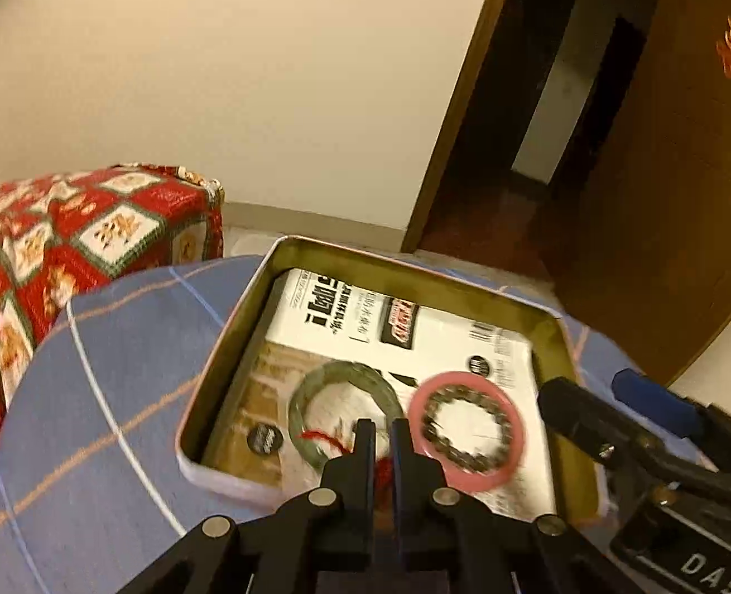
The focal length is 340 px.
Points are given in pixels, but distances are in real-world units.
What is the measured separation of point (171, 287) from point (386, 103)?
1.101 meters

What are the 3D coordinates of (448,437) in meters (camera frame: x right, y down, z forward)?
(0.048, 0.080, 0.181)

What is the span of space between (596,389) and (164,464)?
1.007 ft

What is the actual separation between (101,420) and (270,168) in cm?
125.3

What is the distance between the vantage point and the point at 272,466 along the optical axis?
15.0cm

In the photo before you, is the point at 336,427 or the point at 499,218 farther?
the point at 499,218

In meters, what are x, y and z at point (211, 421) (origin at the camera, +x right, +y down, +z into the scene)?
(-0.076, 0.059, 0.148)

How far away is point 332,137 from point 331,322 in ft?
3.660

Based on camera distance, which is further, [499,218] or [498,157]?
[498,157]

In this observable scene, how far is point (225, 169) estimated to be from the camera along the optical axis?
1221 millimetres

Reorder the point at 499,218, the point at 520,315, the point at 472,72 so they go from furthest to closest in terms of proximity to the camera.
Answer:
the point at 499,218
the point at 472,72
the point at 520,315

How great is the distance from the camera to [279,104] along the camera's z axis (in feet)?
3.485

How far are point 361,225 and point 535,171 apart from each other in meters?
2.262

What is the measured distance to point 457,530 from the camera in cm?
6.2

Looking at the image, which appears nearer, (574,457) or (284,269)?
(574,457)

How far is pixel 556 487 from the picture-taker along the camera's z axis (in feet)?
0.521

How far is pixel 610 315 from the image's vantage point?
1128mm

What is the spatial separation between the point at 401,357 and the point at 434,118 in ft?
3.728

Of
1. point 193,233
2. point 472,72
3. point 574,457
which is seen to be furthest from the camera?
point 472,72

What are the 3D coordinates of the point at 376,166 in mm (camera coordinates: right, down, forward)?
(38, -494, 1235)

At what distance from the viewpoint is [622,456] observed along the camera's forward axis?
7.2cm

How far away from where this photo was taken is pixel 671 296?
823 millimetres

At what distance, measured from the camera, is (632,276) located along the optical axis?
102.9 cm
